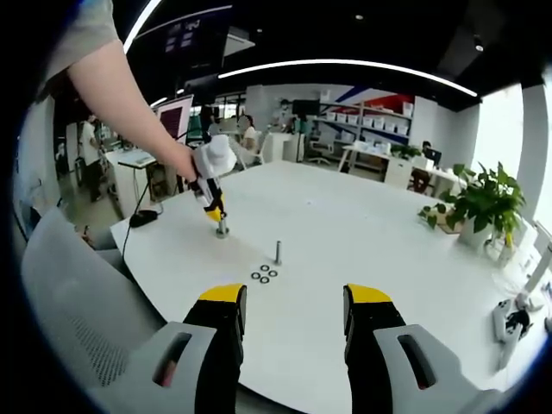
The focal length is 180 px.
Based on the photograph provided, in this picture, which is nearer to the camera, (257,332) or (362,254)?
(257,332)

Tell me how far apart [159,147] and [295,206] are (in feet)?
1.542

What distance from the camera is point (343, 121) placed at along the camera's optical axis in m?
4.566

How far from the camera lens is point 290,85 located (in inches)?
190.99

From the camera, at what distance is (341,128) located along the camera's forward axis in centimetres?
466.3

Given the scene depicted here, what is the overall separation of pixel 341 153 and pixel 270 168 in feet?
12.393

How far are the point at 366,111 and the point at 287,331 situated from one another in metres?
5.323

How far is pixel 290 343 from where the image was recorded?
0.215 metres

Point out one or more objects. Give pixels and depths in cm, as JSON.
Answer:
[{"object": "short stud", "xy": [222, 228], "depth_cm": 43.5}]

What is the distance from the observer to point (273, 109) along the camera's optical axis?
17.329 ft

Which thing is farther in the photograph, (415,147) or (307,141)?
(307,141)

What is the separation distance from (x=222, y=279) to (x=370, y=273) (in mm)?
311

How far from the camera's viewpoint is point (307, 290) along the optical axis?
31.6cm

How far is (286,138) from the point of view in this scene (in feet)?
12.322

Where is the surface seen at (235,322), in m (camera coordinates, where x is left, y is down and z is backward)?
(0.025, 0.054, -0.070)

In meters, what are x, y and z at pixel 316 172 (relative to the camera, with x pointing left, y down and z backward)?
(-0.169, -0.199, -1.070)

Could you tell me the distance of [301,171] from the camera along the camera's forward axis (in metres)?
1.070

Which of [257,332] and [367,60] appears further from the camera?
[367,60]
